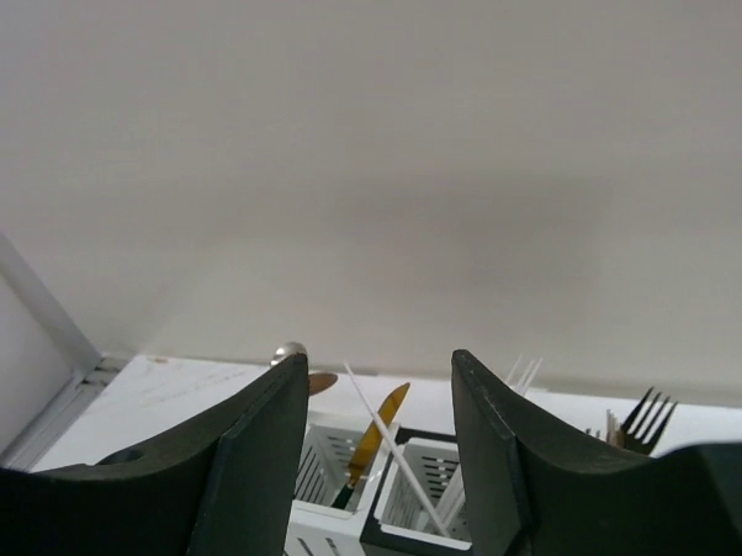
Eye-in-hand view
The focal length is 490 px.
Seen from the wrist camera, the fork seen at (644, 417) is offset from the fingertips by 18.8 cm right.
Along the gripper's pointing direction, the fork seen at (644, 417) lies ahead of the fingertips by 8.0 cm.
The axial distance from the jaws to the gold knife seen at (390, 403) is 12.2 cm.
